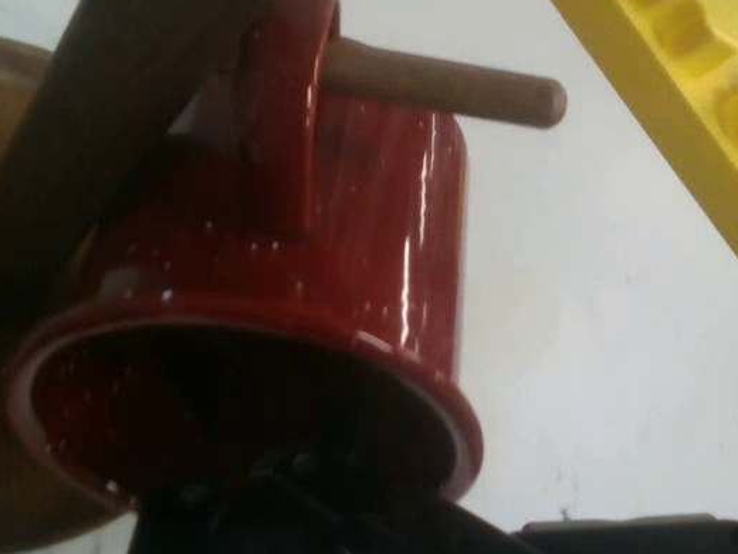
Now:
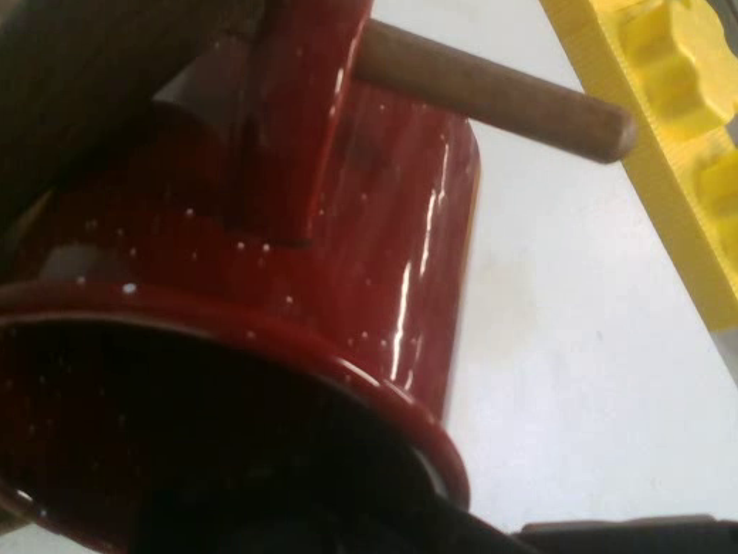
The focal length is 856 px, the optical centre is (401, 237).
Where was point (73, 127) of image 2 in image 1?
[105, 167]
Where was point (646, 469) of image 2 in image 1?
[691, 397]
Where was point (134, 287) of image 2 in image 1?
[170, 293]
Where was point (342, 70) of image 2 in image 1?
[310, 87]
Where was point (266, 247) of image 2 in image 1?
[275, 245]
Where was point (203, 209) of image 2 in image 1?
[220, 220]
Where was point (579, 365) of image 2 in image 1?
[612, 308]
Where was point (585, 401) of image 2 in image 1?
[622, 341]
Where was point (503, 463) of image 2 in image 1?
[548, 408]
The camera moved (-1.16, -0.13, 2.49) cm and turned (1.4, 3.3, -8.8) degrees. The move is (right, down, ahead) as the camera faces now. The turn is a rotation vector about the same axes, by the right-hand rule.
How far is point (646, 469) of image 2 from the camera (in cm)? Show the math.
Same point in image 1: (691, 397)
Lens distortion: small
Corrected for the turn = (691, 397) rotated by (-1.4, -3.3, 8.8) degrees = (610, 454)
Shift in x = 610 − 646 = -36 px
Pixels from centre = 610 − 401 = 209 px
Depth = (focal length × move right − pixels from centre × move ahead) / shift = (856 × (-1.16) − 209 × 2.49) / (-36) = (-992.96 − 520.41) / (-36) = -1513.37 / (-36) = 42.0 cm
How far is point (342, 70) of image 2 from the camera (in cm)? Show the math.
Same point in image 1: (310, 87)
Lens distortion: small
Corrected for the turn = (310, 87) rotated by (-1.4, -3.3, 8.8) degrees = (283, 91)
Shift in x = 283 − 342 = -59 px
Pixels from centre = 283 − 401 = -118 px
Depth = (focal length × move right − pixels from centre × move ahead) / shift = (856 × (-1.16) − (-118) × 2.49) / (-59) = (-992.96 − (-293.82)) / (-59) = -699.14 / (-59) = 11.8 cm
